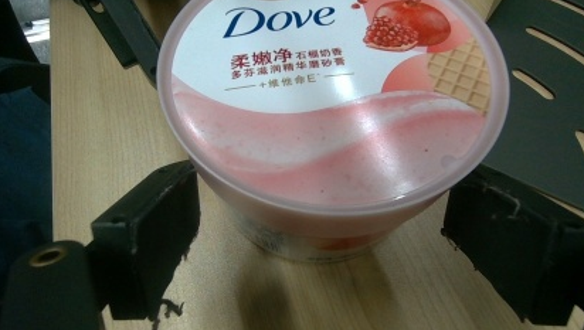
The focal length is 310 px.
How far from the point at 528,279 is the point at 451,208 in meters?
0.025

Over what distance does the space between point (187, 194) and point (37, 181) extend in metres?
0.166

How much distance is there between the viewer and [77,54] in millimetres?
180

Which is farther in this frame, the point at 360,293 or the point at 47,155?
the point at 47,155

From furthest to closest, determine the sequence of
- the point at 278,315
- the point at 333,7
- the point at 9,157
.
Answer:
the point at 9,157
the point at 278,315
the point at 333,7

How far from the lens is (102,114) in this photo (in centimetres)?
16.1

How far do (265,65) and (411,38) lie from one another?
0.038m

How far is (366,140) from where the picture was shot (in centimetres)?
6.5

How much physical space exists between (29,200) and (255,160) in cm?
18.9

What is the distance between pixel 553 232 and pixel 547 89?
155 mm

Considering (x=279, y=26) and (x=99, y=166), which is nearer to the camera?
(x=279, y=26)

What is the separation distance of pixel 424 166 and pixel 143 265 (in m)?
0.061

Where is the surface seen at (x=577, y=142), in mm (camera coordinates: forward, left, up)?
(155, -144, 12)

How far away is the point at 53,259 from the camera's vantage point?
57 millimetres

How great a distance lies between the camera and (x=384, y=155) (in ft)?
0.209

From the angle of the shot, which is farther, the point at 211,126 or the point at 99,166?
the point at 99,166

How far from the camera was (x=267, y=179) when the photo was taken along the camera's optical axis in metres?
0.061

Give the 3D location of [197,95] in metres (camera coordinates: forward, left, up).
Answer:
(0.071, 0.022, 0.016)

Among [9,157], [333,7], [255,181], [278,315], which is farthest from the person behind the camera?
[9,157]

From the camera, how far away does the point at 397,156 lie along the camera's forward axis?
0.210 feet

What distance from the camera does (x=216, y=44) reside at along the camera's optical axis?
0.078 m

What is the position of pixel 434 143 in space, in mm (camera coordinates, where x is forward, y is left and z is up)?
(66, -31, 5)

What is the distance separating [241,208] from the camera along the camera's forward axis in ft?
0.227
